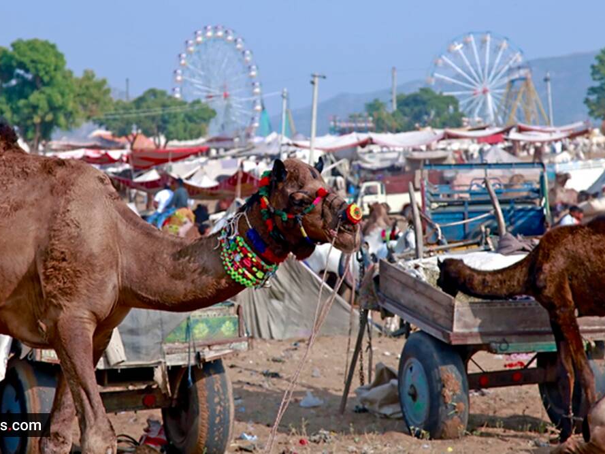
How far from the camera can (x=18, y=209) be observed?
5.13m

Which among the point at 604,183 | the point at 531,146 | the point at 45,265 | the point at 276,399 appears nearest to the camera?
the point at 45,265

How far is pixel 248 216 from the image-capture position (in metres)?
4.87

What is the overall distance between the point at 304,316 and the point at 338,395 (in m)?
3.78

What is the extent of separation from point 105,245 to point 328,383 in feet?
20.7

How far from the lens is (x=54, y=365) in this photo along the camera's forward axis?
7110 mm

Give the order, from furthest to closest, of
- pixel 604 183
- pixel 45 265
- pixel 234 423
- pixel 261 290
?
pixel 604 183 > pixel 261 290 > pixel 234 423 > pixel 45 265

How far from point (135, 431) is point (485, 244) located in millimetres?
4207

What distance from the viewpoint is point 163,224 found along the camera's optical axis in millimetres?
15103

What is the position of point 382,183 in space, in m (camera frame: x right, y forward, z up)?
(2.82, 34.04, 1.53)

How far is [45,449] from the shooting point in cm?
533

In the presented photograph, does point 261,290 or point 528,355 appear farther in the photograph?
point 261,290

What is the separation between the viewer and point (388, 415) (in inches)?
358

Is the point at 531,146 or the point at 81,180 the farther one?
the point at 531,146

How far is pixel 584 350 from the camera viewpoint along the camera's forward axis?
7608 millimetres

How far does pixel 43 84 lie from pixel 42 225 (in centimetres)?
5870

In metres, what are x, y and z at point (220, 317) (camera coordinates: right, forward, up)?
(-0.64, 7.51, -0.71)

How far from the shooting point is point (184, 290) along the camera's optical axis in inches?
193

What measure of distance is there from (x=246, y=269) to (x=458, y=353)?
12.8 ft

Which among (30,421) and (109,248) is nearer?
(109,248)

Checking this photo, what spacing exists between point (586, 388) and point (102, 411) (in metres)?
4.20

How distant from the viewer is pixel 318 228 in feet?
15.2

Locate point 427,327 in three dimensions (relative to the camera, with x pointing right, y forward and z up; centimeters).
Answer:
(106, 824, -85)
